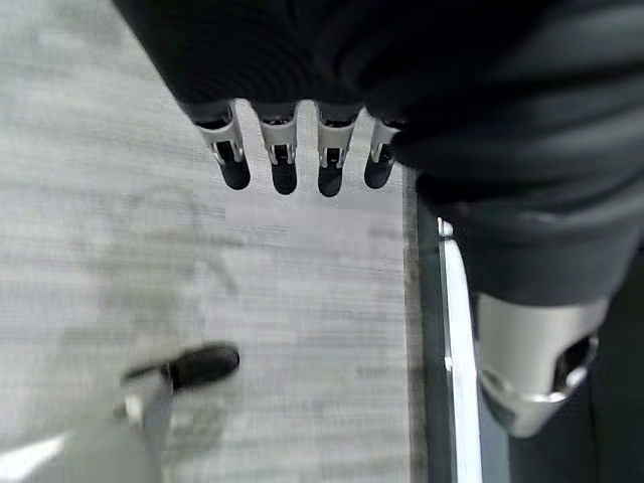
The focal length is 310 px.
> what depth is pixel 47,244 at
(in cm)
52.2 centimeters
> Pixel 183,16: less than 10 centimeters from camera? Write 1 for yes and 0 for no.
1
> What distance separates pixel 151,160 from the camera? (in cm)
59.8 centimeters
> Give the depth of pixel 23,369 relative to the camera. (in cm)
48.0 centimeters
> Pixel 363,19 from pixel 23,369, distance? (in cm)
67.2 centimeters
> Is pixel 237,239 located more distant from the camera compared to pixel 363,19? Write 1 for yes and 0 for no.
1
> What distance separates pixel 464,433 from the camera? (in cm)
53.5 centimeters
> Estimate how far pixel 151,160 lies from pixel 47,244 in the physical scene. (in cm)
22.1 centimeters
